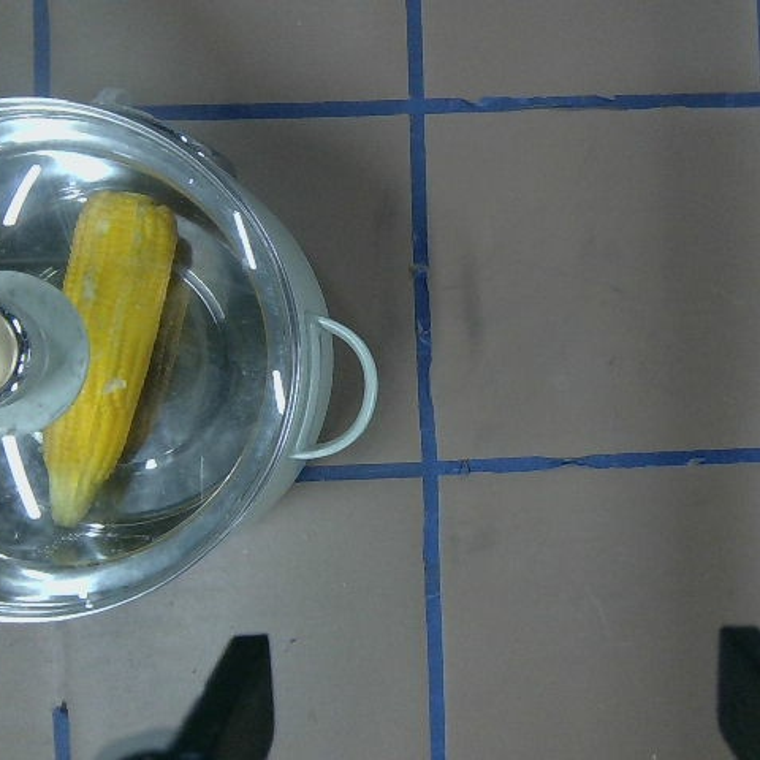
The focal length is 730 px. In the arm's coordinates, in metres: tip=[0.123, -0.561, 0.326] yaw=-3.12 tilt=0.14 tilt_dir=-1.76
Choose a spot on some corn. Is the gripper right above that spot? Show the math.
Corn: at (108, 364)
Spot straight below the gripper: (442, 492)
Gap right in the image ≈ -0.177 m
Gap up in the image ≈ 0.080 m
Image right, in the arm's axes = (cos(yaw), sin(yaw)) = (cos(-3.12), sin(-3.12)) = (-1.000, -0.022)
Image up, in the arm's axes = (-sin(yaw), cos(yaw)) = (0.022, -1.000)
Move = gap right * image right + gap up * image up = -0.177 * (-1.000, -0.022) + 0.080 * (0.022, -1.000) = (0.179, -0.076) m
Target = tip + move = (0.123, -0.561) + (0.179, -0.076) = (0.302, -0.637) m
Length of the move = sqrt(0.179^2 + (-0.076)^2) = 0.194 m
Lined up (within 0.02 m)? 0.194 >= 0.02, so no
